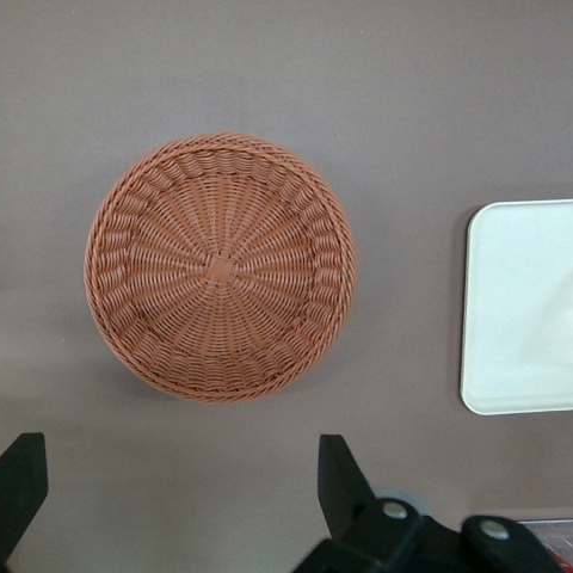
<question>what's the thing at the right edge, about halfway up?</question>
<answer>it's a white tray with rounded corners, partly cut off by the edge.</answer>
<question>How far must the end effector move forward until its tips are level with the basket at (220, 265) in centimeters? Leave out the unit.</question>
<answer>38.3</answer>
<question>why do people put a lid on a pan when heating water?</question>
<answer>it keeps the heat in so the water boils faster.</answer>
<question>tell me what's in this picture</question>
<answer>a round brown woven basket and a white rectangular tray sit on a plain grey surface, with black gripper parts showing along the bottom.</answer>
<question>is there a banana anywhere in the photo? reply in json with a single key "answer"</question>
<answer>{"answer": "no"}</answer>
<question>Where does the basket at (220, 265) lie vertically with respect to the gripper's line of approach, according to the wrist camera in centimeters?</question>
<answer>up: 2.1</answer>
